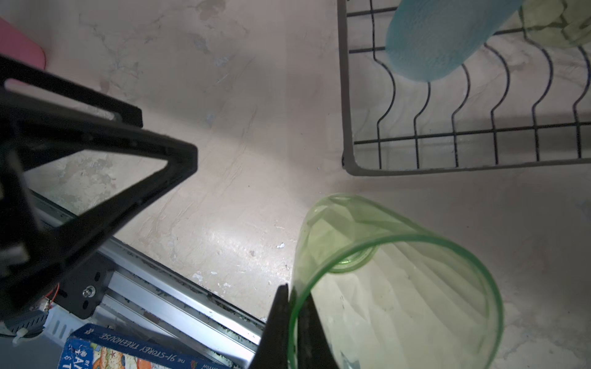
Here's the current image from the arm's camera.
straight-line distance the spot at (486, 167) to the spot at (205, 275) (centimeters)	33.7
straight-line distance the spot at (536, 94) to the spot at (311, 194) (centimeters)	25.4
straight-line distance the spot at (256, 264) to the spot at (529, 244) (centimeters)	29.3
